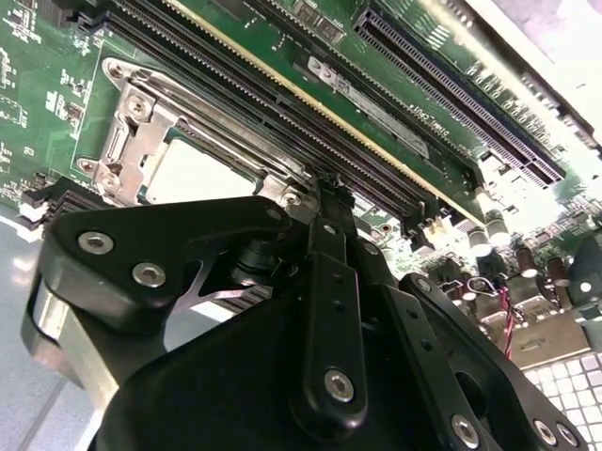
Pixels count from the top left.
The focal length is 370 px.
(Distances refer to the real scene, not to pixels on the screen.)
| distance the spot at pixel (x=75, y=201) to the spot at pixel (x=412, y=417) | 17.7cm. |
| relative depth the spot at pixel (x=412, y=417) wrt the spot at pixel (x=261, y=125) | -6.8cm. |
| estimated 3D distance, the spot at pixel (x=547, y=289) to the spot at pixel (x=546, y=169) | 7.1cm. |
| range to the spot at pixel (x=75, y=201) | 17.9cm. |
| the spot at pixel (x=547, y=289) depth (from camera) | 16.8cm. |
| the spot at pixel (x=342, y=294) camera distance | 8.8cm. |
